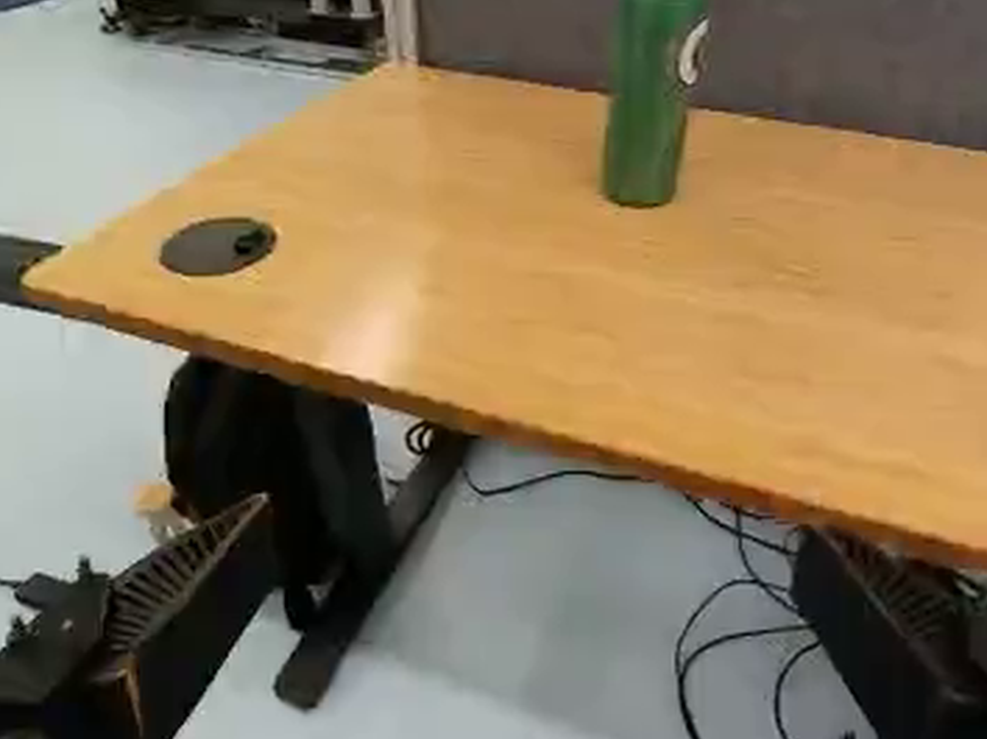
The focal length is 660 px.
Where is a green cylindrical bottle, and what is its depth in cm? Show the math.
Location: (648, 101)
Edges: (614, 64), (697, 72)
Apparent span = √((697 − 614)² + (72 − 64)²) = 83 px
True span ≈ 6.9 cm
Distance = focal length × true span ÷ apparent span = 660 × 6.9 ÷ 83 = 54.9 cm
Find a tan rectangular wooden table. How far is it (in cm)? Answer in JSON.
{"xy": [871, 319], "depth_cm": 50.7}
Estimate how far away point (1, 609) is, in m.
1.035
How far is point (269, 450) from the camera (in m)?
0.913
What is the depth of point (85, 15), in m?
3.556
